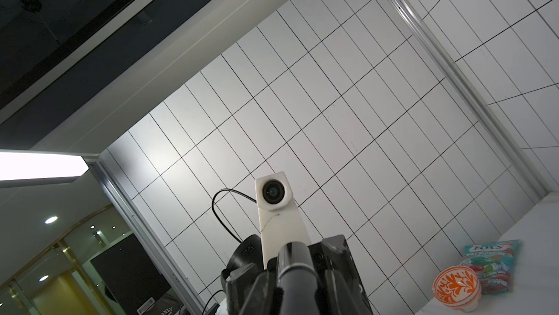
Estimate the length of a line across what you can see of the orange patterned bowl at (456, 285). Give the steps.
Real size ≈ 11.3 cm
Opposite edges: (434, 294), (478, 279)
Apparent size = √((478 - 434)² + (294 - 279)²) = 46 px
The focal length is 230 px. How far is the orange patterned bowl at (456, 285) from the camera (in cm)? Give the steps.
Depth = focal length × real size / apparent size = 230 × 11.3 / 46 = 56.5 cm
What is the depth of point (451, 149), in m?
0.741
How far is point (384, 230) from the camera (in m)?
0.727
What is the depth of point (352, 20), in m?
0.750
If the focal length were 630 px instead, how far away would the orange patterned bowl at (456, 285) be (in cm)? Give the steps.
Depth = focal length × real size / apparent size = 630 × 11.3 / 46 = 154.8 cm
